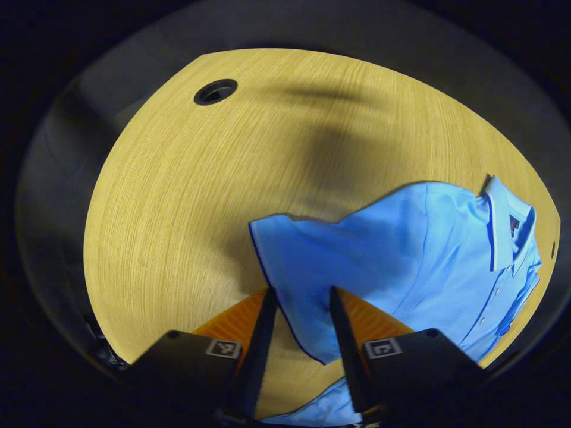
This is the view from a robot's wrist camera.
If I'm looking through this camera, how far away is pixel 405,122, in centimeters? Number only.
13.9

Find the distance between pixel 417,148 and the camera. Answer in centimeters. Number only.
13.6

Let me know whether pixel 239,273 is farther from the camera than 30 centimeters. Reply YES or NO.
NO

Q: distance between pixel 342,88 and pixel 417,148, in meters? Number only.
0.102

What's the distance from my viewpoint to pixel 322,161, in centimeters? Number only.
14.5

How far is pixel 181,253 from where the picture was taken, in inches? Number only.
6.0

